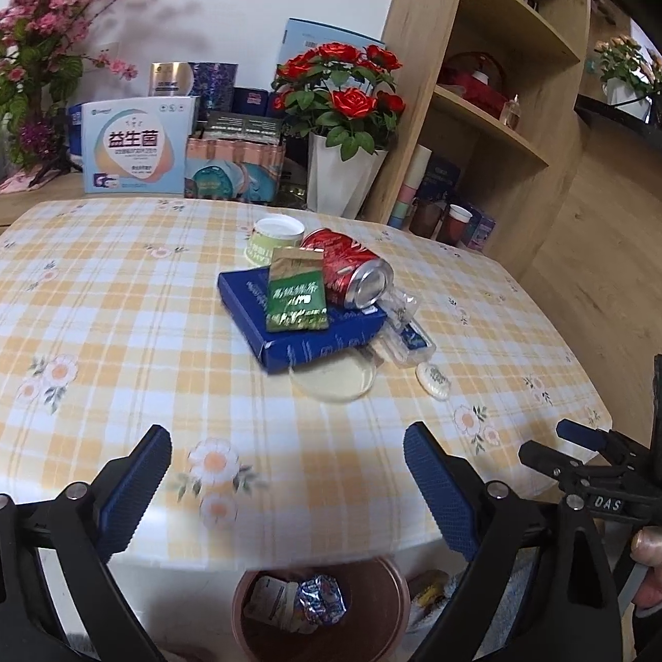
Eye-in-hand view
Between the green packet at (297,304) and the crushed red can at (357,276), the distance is 6.4 cm.
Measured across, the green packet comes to 5.4 cm.
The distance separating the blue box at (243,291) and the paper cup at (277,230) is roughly 14.0 cm.
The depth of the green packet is 28.2 cm.
